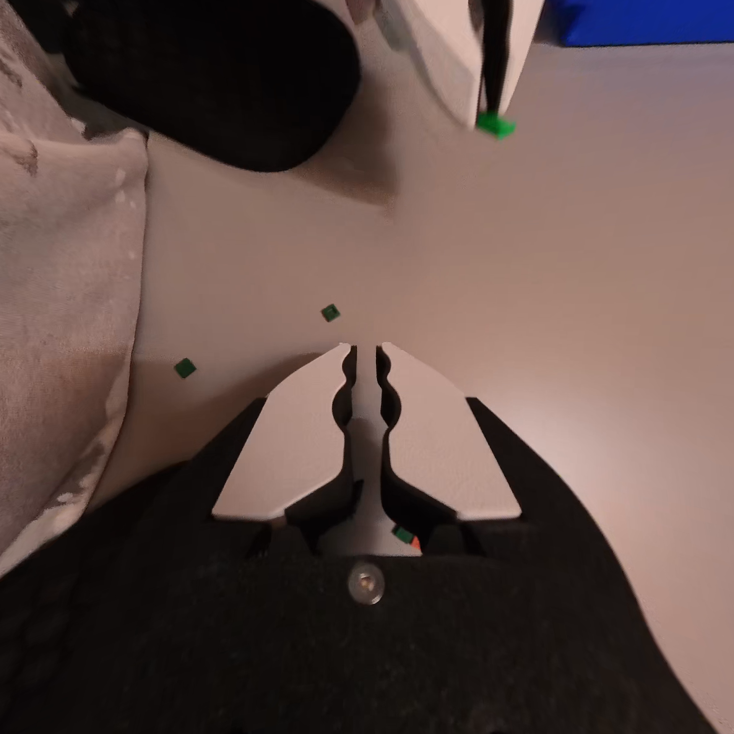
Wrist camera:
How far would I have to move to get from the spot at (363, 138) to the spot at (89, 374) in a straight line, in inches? 8.2 in.
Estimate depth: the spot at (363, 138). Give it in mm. 204 mm.
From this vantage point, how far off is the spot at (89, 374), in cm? 13.5 cm.
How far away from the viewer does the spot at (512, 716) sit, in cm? 3.8 cm.
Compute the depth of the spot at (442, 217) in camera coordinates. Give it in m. 0.195 m.
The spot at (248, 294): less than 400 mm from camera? Yes.
